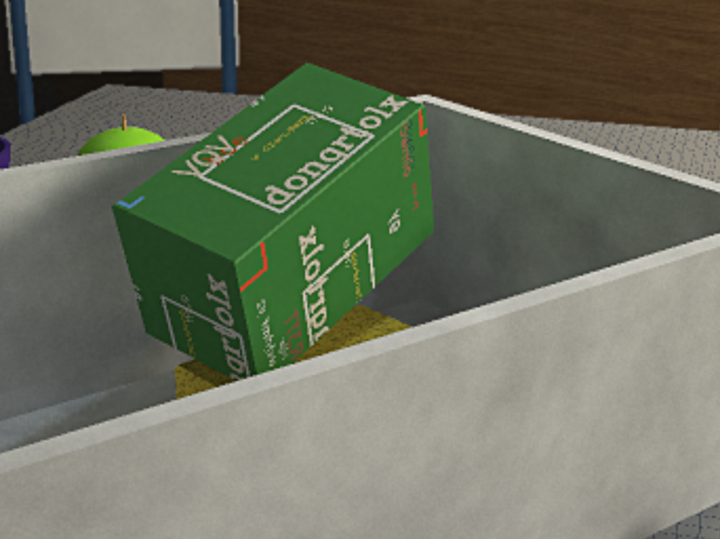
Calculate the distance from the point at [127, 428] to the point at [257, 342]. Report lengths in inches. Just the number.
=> 7.3
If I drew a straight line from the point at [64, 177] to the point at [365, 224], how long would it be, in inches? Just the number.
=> 5.5
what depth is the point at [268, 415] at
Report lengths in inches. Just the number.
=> 15.8
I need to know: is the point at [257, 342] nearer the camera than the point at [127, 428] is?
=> nope
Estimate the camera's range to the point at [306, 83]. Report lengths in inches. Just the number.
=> 24.4
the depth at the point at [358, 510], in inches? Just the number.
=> 17.2
